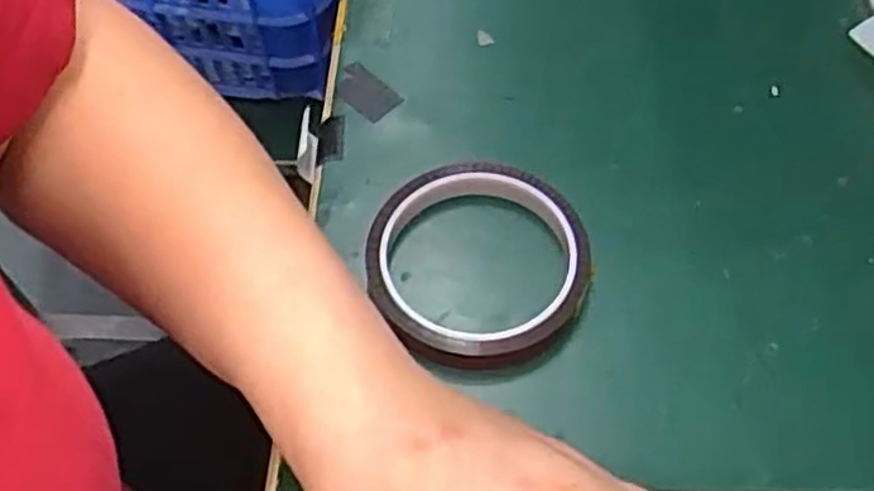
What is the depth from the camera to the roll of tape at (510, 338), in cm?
34.3
